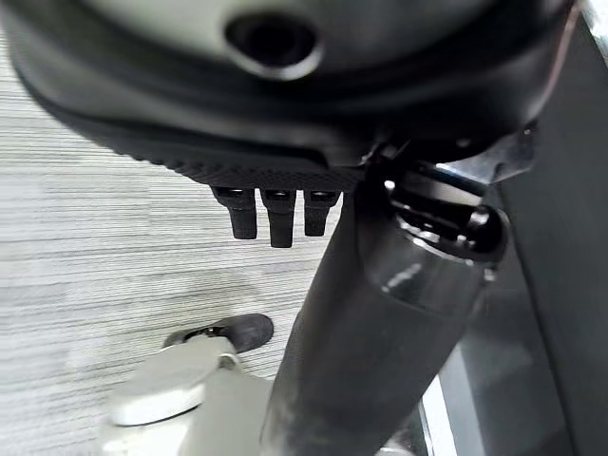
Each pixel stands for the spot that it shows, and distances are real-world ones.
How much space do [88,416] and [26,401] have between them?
0.101 metres

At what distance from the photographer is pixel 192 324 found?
553mm

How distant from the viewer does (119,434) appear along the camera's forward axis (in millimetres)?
216

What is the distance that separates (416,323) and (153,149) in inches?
2.80

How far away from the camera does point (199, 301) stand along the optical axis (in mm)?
561

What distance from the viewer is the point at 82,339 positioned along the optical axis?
0.502 m

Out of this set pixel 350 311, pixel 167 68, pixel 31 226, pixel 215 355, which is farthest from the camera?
pixel 31 226

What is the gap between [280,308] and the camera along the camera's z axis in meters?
0.597

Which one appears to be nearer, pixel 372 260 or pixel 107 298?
pixel 372 260

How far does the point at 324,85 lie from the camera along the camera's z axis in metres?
0.052

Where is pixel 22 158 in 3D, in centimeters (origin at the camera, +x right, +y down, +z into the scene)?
(-54.5, -14.9, 52.8)

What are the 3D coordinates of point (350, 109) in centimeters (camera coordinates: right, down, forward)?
(0.6, -2.5, 5.5)

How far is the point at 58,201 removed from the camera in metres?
0.531

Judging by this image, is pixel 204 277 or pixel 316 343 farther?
pixel 204 277

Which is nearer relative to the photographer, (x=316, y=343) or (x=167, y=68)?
(x=167, y=68)

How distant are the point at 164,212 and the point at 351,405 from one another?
59.3 centimetres

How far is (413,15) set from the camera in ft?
0.135

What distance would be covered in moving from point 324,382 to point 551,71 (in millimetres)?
88

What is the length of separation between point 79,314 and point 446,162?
646 mm

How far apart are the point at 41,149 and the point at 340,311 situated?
72.5cm

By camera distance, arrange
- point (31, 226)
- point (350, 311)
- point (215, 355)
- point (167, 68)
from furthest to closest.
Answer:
point (31, 226) > point (215, 355) > point (350, 311) > point (167, 68)

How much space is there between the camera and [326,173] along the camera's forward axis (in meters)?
0.075

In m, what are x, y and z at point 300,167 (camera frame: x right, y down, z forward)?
(-0.004, -0.018, 0.072)
